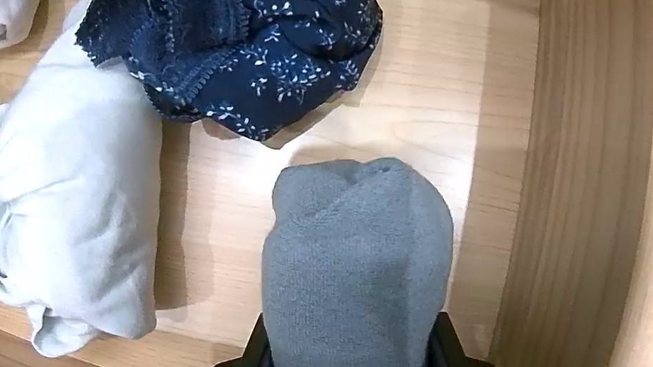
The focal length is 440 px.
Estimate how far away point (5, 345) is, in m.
0.145
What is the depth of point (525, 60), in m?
0.133
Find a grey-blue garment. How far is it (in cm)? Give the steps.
Position in the image: (360, 239)
Opposite edges: (264, 319), (434, 319)
Apparent span = 434 - 264 = 170 px
Physical span ~ 3.9 cm
Depth = focal length * physical span / apparent span = 440 * 3.9 / 170 = 10.1 cm
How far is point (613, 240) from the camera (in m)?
0.082
